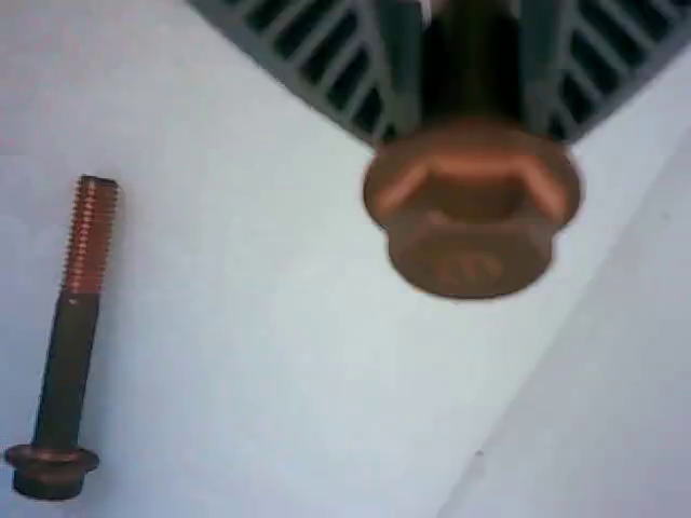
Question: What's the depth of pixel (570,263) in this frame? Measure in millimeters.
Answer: Close to 243mm.

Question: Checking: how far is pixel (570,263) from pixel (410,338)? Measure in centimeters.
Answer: Estimated: 8.8cm.

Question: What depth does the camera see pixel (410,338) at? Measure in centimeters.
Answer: Close to 24.1cm.

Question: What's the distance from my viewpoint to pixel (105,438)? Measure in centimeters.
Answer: About 24.0cm from the camera.

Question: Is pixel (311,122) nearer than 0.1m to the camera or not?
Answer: No

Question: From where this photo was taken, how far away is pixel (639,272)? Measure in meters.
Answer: Depth: 0.244m.

